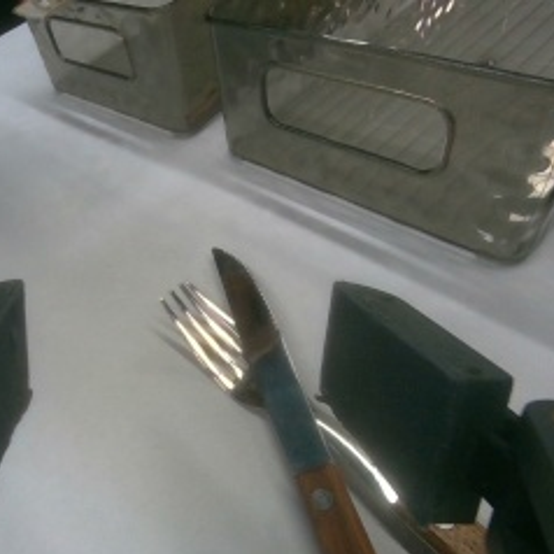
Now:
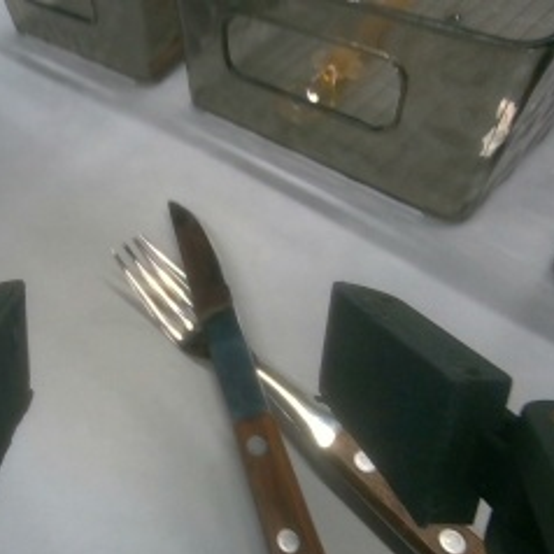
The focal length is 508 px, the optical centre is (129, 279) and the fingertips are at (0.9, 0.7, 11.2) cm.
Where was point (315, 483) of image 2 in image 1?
[387, 540]
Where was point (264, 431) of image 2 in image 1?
[328, 484]
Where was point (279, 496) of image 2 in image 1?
out of view
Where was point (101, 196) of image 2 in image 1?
[143, 244]
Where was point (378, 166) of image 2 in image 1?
[425, 208]
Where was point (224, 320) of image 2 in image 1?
[276, 365]
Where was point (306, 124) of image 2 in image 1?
[347, 169]
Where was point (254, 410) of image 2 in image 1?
[316, 461]
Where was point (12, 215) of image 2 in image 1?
[54, 262]
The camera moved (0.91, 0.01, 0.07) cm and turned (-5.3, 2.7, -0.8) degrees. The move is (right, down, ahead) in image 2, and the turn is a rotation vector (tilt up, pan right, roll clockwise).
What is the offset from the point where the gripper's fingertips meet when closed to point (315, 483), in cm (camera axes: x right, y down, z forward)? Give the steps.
In image 1: (387, 540)
Lens distortion: small
With the camera's turn undone = (387, 540) rotated by (5.3, -2.7, 0.8) degrees = (345, 481)
Disparity in x = 345 - 315 = 30 px
Pixels from centre = 345 - 129 = 216 px
Depth = (focal length · move right - pixels from centre · move ahead) / disparity = (508 · 0.91 - 216 · 0.07) / 30 = (462.28 - 15.12) / 30 = 447.16 / 30 = 14.9 cm
Right of the camera = (x - centre x) · depth / focal length = (315 - 129) · 14.9 / 508 = 5.5 cm
Down from the camera = (y - centre y) · depth / focal length = (483 - 279) · 14.9 / 508 = 6.0 cm
From the fingertips = (right, down, depth) - fingertips = (5.5, 6.0, 14.9) - (0.9, 0.7, 11.2) = (4.6, 5.3, 3.7) cm
Between the fingers? no
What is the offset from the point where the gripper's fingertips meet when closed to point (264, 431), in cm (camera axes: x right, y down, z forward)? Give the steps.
In image 1: (328, 484)
Lens distortion: small
With the camera's turn undone = (328, 484) rotated by (5.3, -2.7, 0.8) degrees = (293, 431)
Disparity in x = 293 - 264 = 29 px
Pixels from centre = 293 - 129 = 164 px
Depth = (focal length · move right - pixels from centre · move ahead) / disparity = (508 · 0.91 - 164 · 0.07) / 29 = (462.28 - 11.48) / 29 = 450.8 / 29 = 15.5 cm
Right of the camera = (x - centre x) · depth / focal length = (264 - 129) · 15.5 / 508 = 4.1 cm
Down from the camera = (y - centre y) · depth / focal length = (431 - 279) · 15.5 / 508 = 4.6 cm
From the fingertips = (right, down, depth) - fingertips = (4.1, 4.6, 15.5) - (0.9, 0.7, 11.2) = (3.2, 3.9, 4.3) cm
Between the fingers? no
